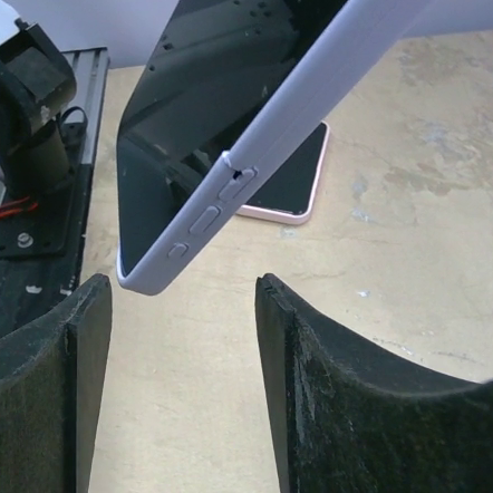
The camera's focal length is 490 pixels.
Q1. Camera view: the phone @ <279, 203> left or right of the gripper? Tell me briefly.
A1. Hmm, right.

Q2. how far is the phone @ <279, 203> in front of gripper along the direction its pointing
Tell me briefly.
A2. Looks like 8.3 inches.

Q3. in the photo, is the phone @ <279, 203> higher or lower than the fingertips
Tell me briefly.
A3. The phone @ <279, 203> is higher in the photo.

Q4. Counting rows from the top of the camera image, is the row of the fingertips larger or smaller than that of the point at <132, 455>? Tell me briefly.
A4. The row number is smaller for the fingertips.

